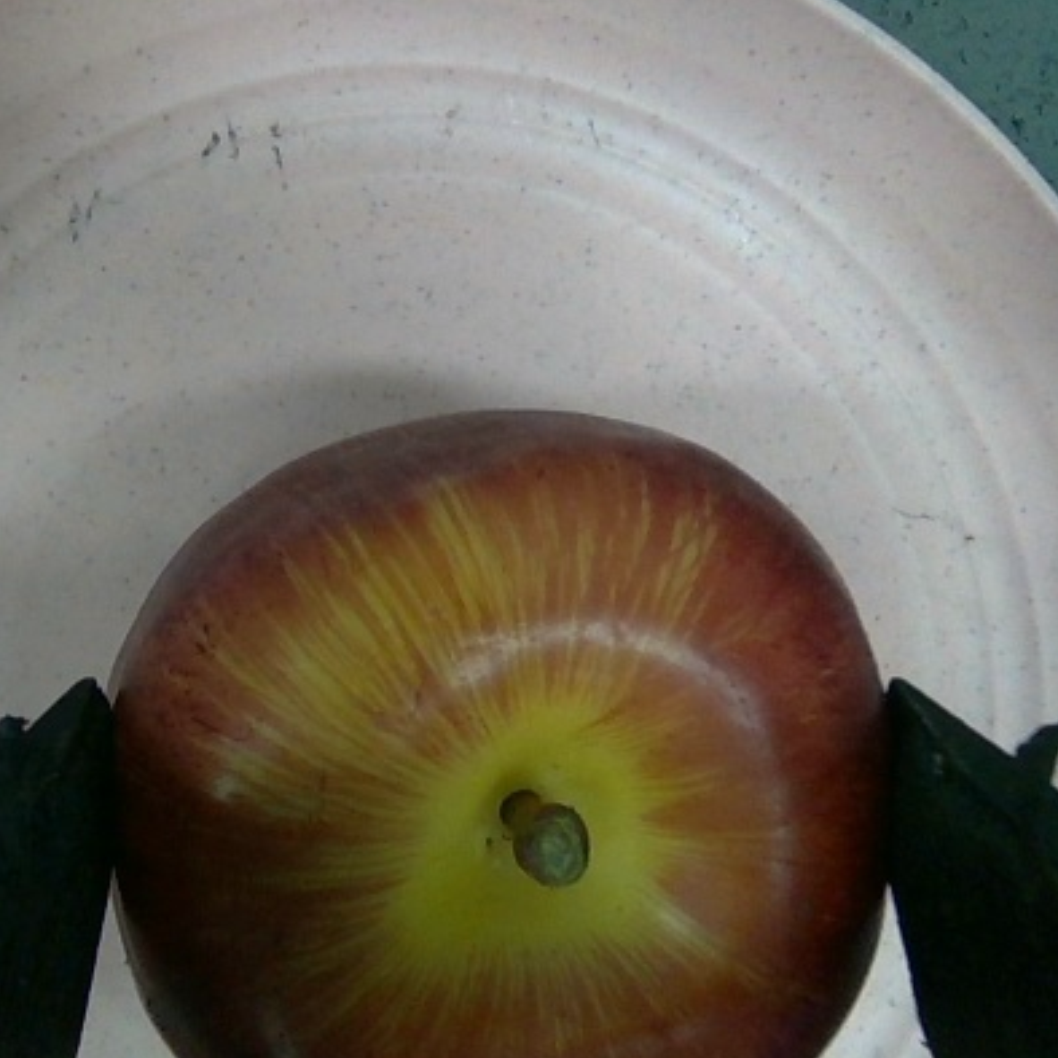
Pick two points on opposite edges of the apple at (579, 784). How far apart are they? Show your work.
Physical size ≈ 6.6 cm
Edge pixels: (122, 784), (884, 784)
Size in pixels = 884 − 122 = 762 px
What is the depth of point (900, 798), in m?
0.092
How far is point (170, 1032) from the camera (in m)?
0.091
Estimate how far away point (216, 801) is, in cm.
8.6
